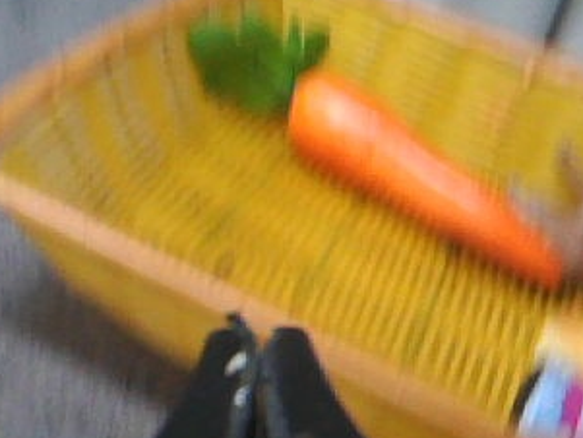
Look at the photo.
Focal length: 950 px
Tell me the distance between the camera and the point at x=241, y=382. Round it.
10cm.
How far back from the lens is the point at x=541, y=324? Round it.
39cm.
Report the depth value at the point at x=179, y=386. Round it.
32cm.
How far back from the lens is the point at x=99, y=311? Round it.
34cm.
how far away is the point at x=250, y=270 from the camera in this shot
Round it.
37cm.
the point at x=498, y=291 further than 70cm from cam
No.
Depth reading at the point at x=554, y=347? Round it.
35cm.
